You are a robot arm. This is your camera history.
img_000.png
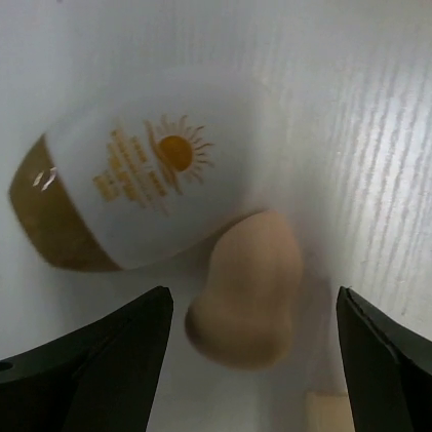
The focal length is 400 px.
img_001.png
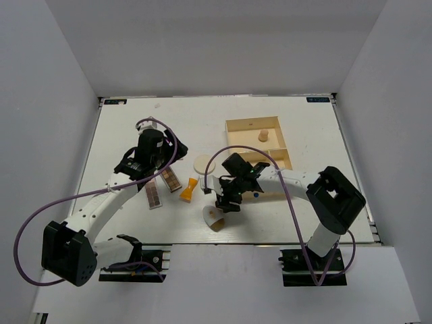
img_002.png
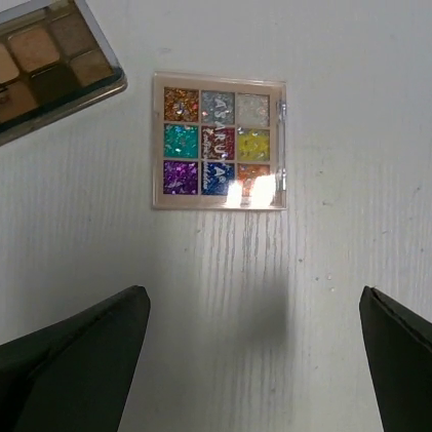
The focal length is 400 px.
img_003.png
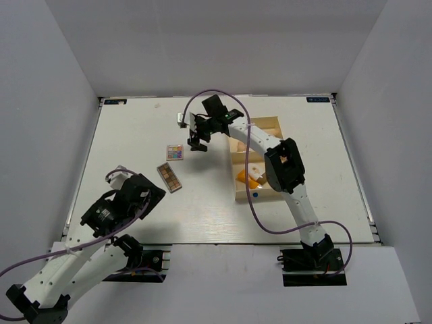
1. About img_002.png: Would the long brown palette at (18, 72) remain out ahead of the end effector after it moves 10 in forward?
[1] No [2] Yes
1
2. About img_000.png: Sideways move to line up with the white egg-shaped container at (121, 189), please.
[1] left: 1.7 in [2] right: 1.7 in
1
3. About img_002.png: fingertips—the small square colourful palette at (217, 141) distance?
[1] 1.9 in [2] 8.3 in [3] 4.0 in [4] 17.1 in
3
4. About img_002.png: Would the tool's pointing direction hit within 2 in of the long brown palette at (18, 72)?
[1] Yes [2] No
2
